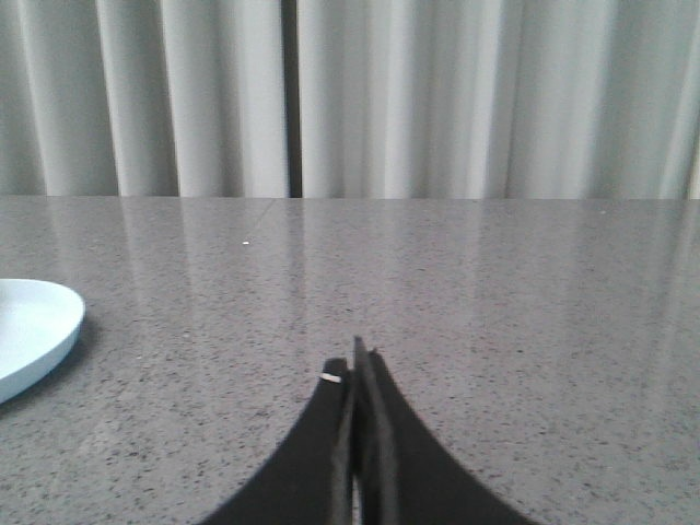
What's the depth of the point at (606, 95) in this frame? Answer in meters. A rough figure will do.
0.69m
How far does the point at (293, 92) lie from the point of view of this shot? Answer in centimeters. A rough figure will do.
73cm
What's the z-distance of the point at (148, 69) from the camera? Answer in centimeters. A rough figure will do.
73cm
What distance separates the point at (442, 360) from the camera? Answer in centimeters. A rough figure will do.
34cm
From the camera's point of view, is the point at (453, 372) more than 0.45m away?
No
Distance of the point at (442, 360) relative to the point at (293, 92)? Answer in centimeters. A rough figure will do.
50cm
